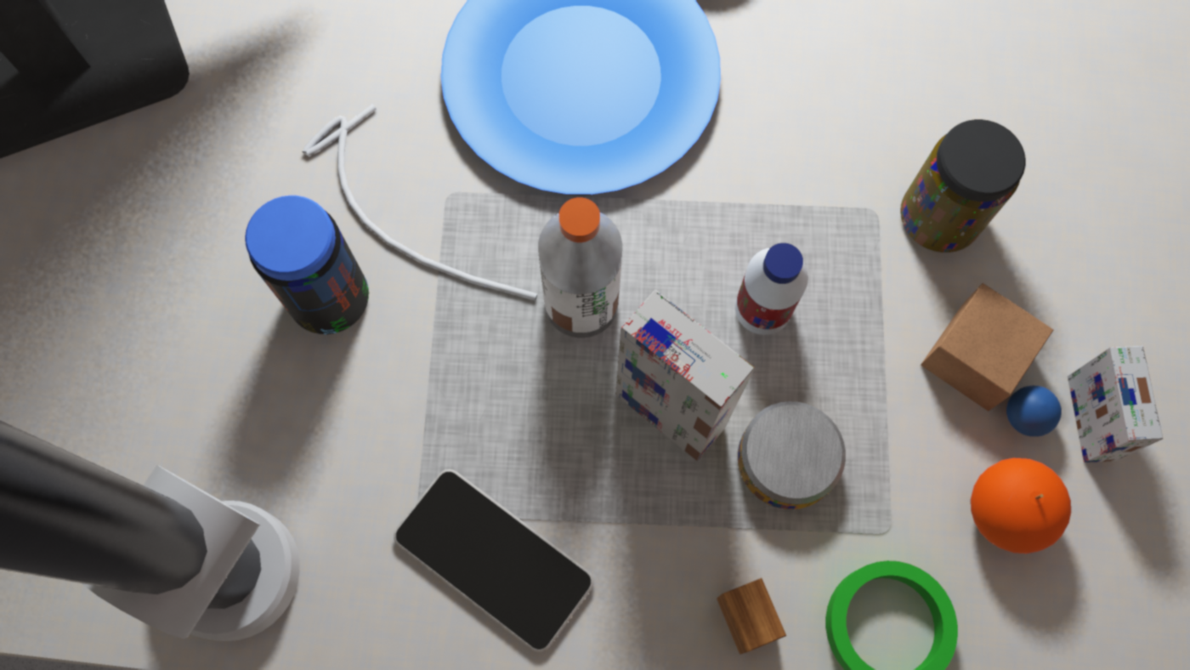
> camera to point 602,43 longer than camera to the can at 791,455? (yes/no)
Yes.
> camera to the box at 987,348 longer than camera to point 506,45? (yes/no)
No.
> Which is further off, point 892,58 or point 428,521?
Point 892,58.
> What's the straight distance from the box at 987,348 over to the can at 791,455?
About 184 millimetres.
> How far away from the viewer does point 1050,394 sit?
About 914 millimetres.
